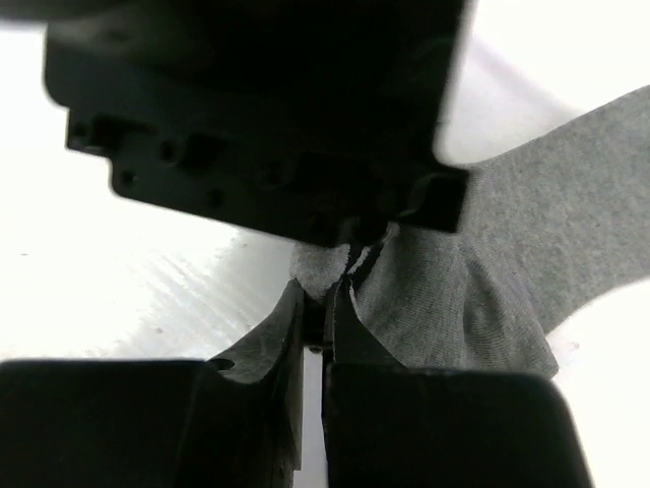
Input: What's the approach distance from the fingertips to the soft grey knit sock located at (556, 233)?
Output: 0.04 m
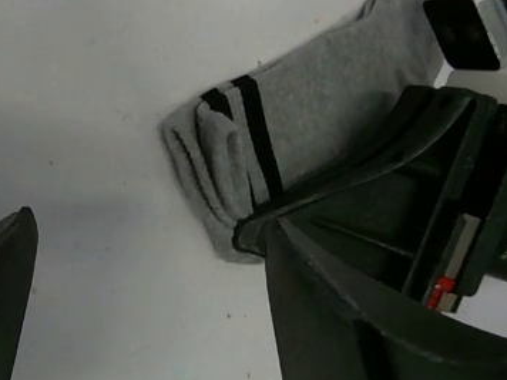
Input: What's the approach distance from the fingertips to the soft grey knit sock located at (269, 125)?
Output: 0.10 m
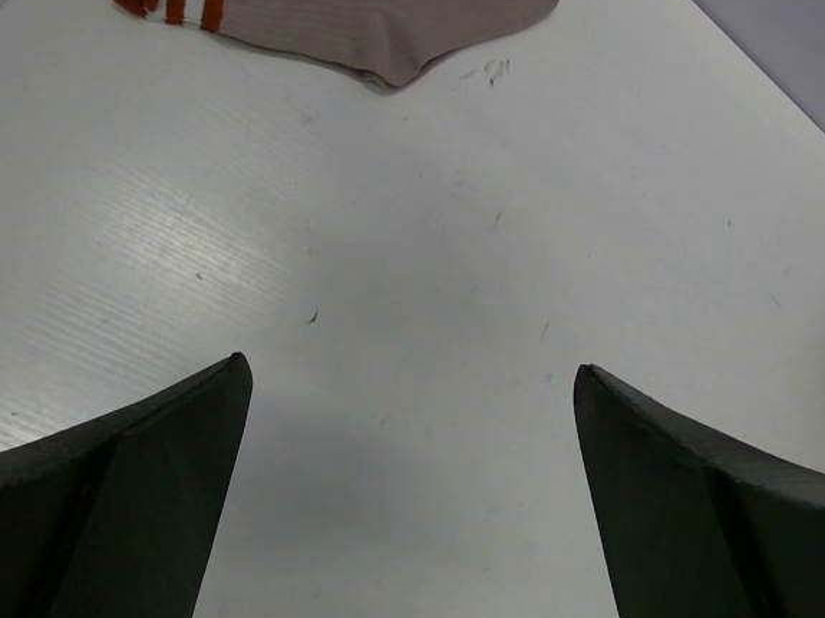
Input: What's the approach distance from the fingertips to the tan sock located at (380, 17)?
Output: 0.29 m
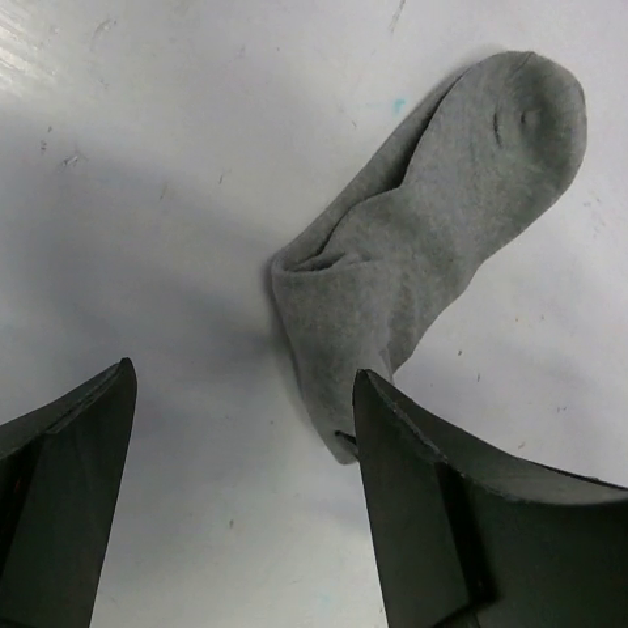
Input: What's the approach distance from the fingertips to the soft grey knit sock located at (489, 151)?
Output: 0.12 m
